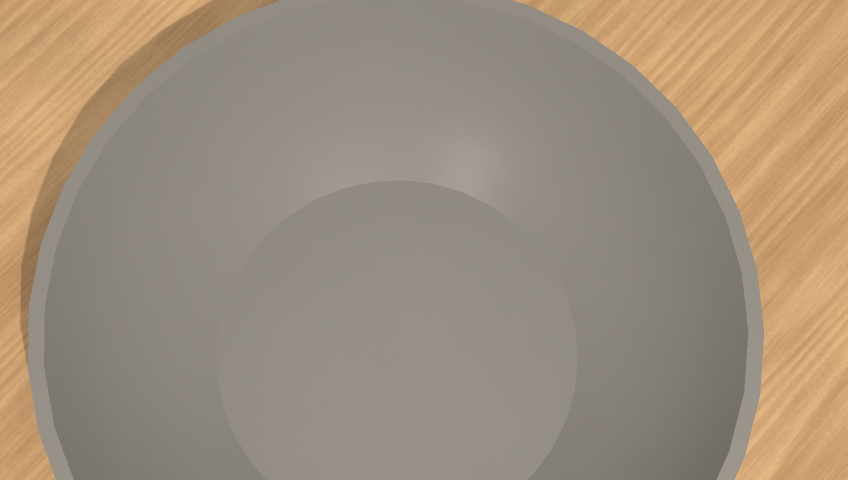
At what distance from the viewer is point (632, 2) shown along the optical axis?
35.4 centimetres

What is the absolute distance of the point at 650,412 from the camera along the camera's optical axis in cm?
31.3

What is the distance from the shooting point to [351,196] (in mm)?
336

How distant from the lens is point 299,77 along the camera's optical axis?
32.5cm

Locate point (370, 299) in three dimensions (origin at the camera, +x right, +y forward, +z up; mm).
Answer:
(-11, 330, -12)

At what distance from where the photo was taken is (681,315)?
31.4cm

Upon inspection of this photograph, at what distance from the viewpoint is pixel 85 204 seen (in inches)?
12.04

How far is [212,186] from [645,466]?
0.105 metres

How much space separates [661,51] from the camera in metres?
0.350

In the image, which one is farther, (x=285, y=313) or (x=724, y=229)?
(x=285, y=313)

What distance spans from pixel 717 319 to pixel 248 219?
0.099m

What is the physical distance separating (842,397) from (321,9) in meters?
0.135

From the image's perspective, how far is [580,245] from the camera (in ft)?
1.081

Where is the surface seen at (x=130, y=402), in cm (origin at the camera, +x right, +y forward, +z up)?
(-5.8, 31.0, -3.2)

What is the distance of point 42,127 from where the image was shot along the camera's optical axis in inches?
13.53

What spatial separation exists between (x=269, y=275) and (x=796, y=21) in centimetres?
13.1

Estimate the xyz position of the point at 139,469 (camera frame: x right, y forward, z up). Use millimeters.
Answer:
(-55, 305, -44)

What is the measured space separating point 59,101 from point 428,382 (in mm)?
102

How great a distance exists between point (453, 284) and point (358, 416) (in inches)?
1.34

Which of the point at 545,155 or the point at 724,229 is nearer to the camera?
the point at 724,229
